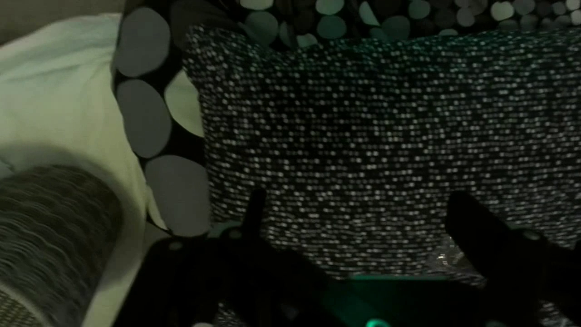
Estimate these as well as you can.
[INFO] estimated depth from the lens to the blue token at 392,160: not visible
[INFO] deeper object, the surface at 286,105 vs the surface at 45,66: the surface at 45,66
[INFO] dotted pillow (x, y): 340,136
